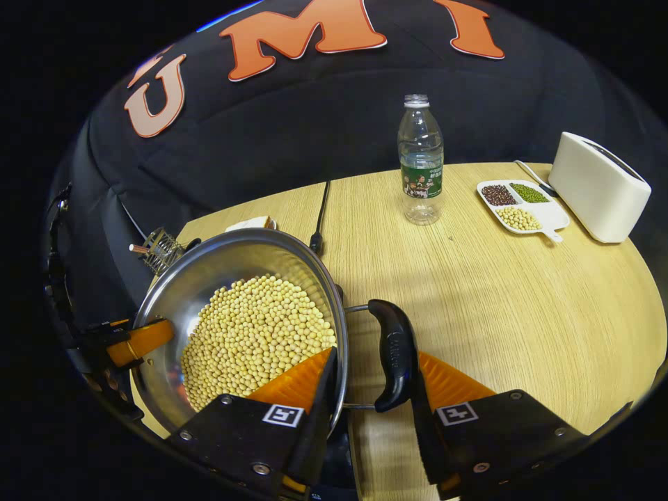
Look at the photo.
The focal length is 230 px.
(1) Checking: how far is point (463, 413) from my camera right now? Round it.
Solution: The camera is 5 cm from point (463, 413).
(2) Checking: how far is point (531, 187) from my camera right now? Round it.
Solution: The camera is 28 cm from point (531, 187).
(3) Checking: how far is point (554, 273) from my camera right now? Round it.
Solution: The camera is 19 cm from point (554, 273).
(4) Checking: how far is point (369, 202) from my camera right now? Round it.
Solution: The camera is 40 cm from point (369, 202).
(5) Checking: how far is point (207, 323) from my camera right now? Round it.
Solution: The camera is 22 cm from point (207, 323).
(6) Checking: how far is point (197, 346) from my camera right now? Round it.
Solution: The camera is 20 cm from point (197, 346).
